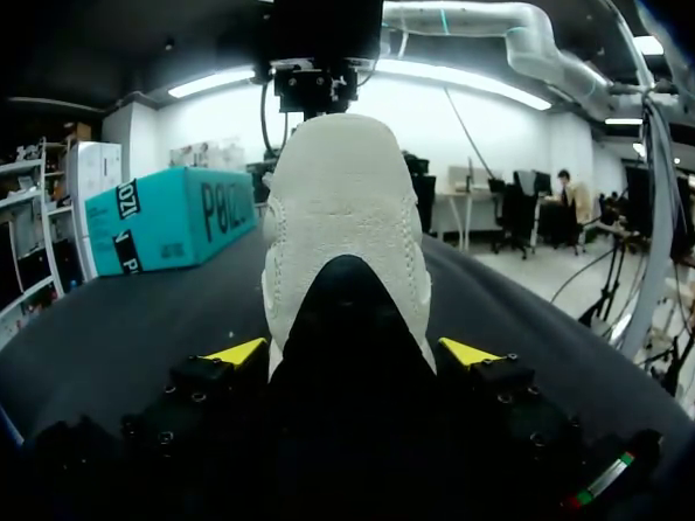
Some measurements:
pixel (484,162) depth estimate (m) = 3.08
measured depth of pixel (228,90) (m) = 2.58
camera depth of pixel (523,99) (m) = 2.65
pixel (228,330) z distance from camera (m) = 0.17
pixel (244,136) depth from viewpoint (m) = 2.80
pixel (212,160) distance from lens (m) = 2.65
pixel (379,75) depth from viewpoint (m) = 2.71
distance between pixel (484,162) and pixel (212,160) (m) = 3.82
